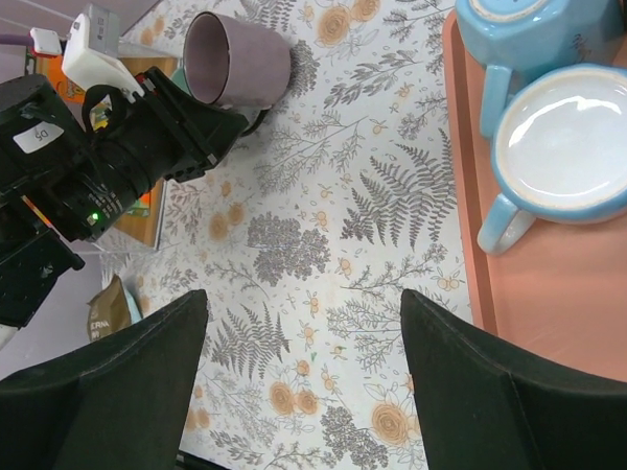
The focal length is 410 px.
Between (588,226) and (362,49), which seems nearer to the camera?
(588,226)

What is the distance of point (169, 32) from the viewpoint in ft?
2.056

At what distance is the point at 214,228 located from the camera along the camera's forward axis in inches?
22.29

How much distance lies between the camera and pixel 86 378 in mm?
70

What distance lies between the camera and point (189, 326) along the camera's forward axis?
0.416ft

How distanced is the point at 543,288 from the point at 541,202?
4.27 inches

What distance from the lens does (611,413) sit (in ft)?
0.152

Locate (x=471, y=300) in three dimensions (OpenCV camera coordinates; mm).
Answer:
(121, 50, 313)

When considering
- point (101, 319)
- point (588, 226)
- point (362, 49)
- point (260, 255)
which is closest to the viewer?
point (588, 226)

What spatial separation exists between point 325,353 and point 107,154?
29.3 centimetres

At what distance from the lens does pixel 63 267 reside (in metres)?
0.299

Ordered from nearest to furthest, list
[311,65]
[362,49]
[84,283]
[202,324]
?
[202,324] < [362,49] < [311,65] < [84,283]

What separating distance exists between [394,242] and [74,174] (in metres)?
0.277

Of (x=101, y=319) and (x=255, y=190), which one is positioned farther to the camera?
(x=101, y=319)

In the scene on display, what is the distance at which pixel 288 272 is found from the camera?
0.481 meters

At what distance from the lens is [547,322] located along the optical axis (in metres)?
0.302

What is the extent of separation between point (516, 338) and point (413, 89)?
0.764 feet

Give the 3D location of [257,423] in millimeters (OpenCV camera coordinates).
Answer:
(-72, 243, 521)

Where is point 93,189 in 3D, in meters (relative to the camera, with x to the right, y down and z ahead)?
(-0.167, -0.035, 0.308)

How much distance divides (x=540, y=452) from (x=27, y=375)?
87 mm

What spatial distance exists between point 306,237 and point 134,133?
0.683ft

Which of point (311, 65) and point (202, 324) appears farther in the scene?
point (311, 65)

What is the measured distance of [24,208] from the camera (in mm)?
281
